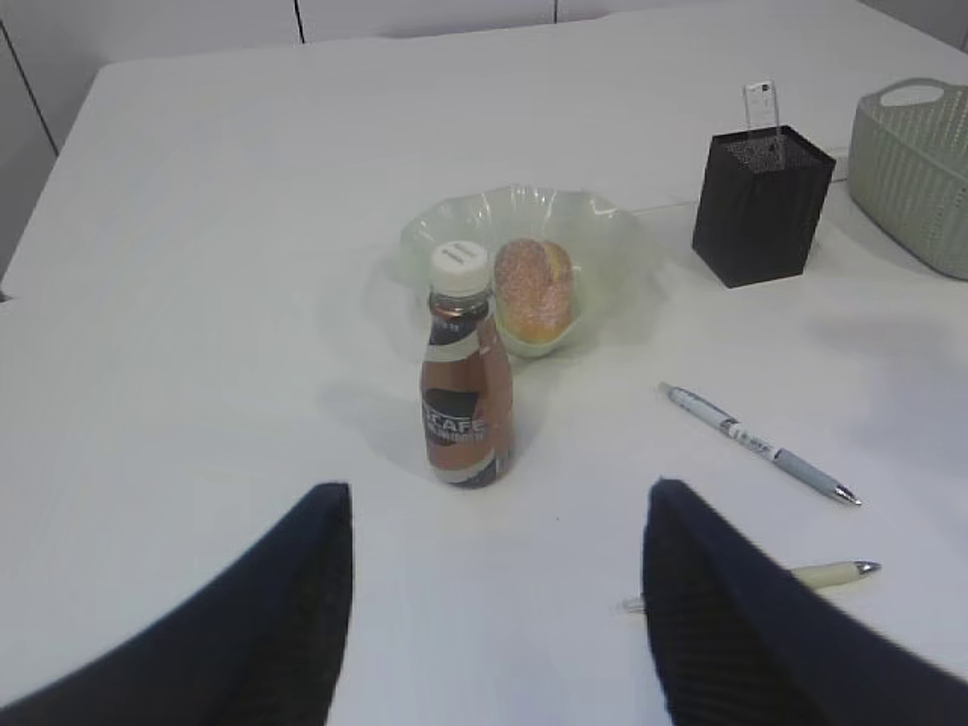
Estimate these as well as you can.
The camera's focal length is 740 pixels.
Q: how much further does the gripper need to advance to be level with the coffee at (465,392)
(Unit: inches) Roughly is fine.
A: Still 11 inches.
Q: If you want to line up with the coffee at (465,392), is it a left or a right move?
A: The coffee at (465,392)? left.
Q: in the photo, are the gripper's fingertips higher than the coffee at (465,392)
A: No.
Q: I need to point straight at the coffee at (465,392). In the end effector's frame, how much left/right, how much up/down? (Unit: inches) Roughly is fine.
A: Shift 1 inch left and 4 inches down.
